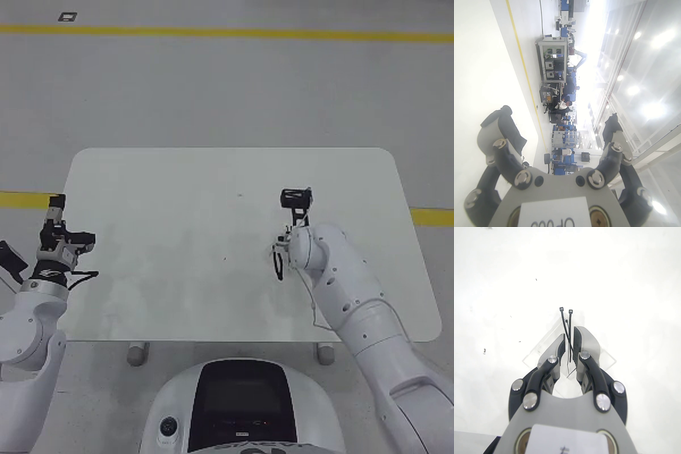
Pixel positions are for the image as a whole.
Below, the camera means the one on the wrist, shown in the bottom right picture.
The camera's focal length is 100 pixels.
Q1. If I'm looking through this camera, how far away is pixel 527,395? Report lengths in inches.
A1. 2.4 in

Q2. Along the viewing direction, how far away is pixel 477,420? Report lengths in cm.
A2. 23.9 cm

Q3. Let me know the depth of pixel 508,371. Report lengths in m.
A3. 0.198 m

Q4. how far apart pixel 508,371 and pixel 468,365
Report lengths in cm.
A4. 8.8 cm

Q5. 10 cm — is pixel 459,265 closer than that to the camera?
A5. nope

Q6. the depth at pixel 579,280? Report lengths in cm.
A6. 14.2 cm

